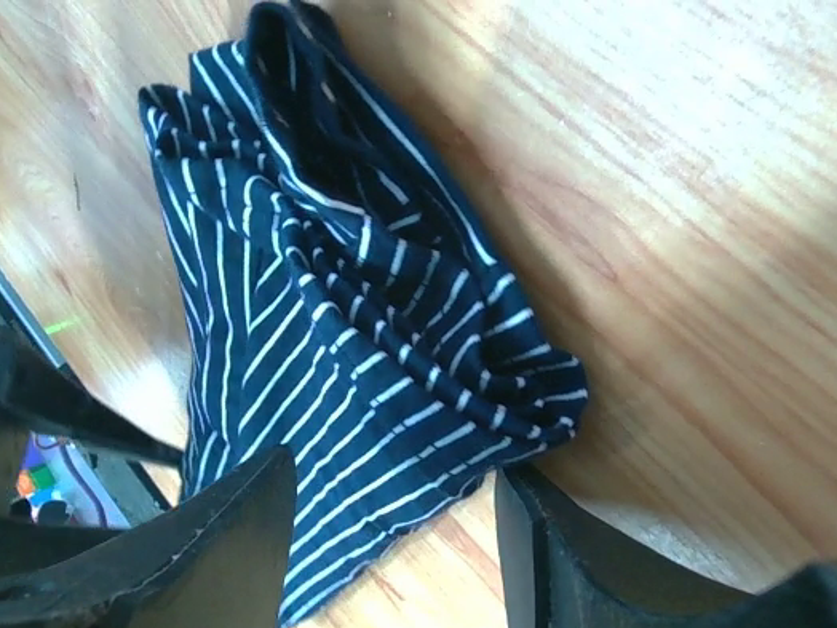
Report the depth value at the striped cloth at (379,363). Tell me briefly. Its depth is about 5.2 inches.
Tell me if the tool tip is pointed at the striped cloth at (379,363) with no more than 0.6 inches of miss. no
